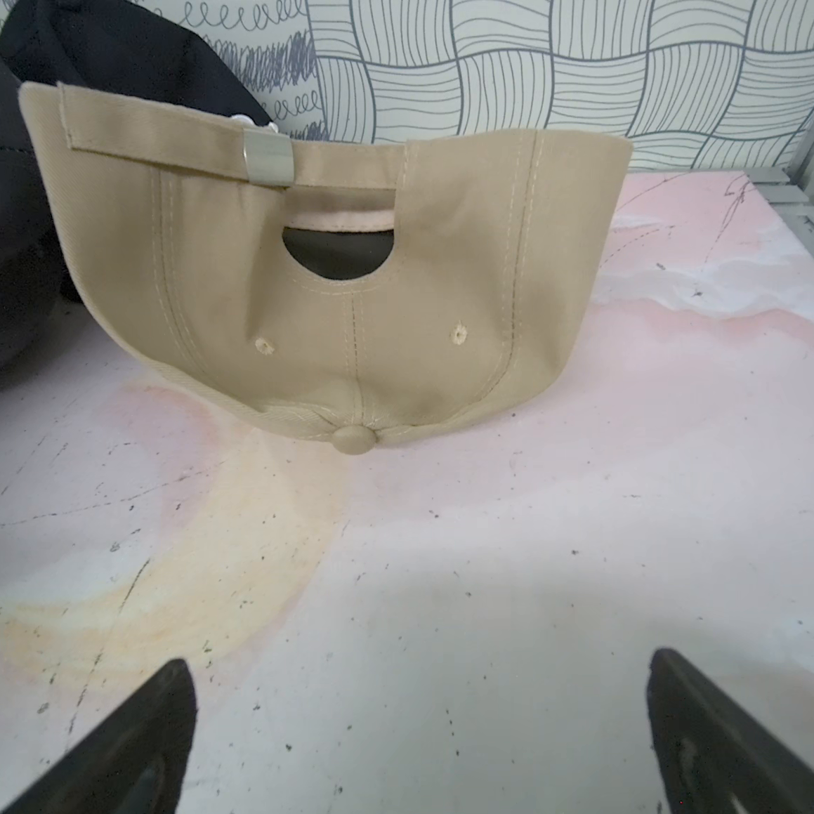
1. Judged from the camera's view, is the sentence 'the tan cap at <329, 292> is not on the gripper's right' true or false?
true
2. Which side should I shove the metal buckle at <268, 160> from, left or right, so it slides out of the frame across the more distant side edge?
left
